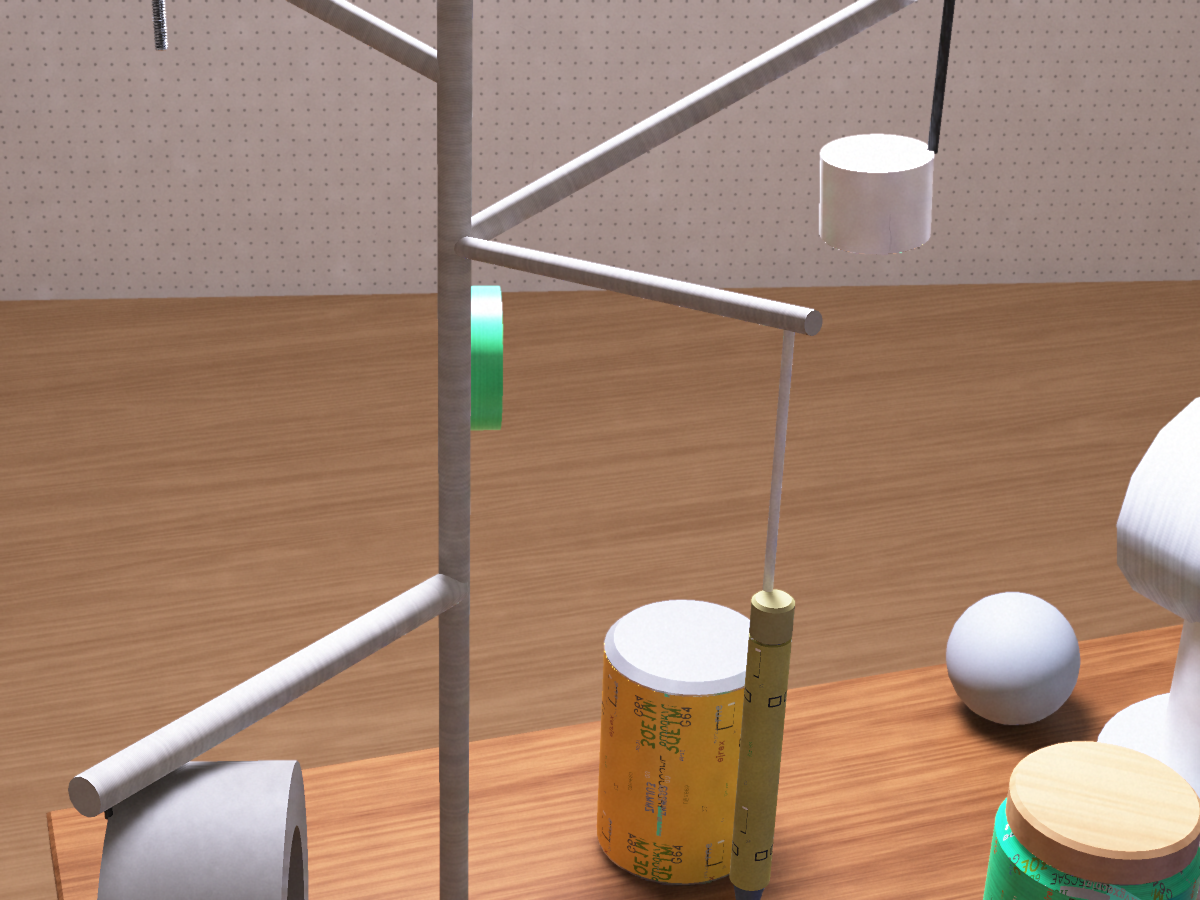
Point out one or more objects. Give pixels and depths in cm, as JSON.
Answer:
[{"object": "jar", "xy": [1095, 828], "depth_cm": 71.6}, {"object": "cap", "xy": [876, 194], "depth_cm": 66.2}]

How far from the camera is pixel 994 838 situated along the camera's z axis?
74.6 centimetres

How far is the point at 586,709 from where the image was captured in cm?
229.9

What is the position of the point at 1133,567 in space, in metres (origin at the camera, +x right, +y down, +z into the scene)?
(0.239, 0.053, 0.904)

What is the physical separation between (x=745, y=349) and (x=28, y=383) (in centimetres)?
109.9

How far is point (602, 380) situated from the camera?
10.101 feet

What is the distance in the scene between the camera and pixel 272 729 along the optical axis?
7.362ft

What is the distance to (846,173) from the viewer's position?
2.175 feet

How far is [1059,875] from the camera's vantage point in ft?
2.352

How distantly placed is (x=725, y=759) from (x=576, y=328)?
239.8 cm

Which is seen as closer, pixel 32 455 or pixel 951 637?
pixel 951 637

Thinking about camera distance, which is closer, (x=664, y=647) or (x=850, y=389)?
(x=664, y=647)

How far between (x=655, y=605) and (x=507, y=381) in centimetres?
216.7

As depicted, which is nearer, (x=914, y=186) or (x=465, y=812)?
(x=914, y=186)

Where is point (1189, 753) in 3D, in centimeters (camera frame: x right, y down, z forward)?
(26.7, 13.8, 91.5)

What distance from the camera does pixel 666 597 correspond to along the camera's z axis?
2522 millimetres

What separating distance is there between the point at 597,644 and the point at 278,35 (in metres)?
1.229

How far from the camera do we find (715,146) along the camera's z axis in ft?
10.830
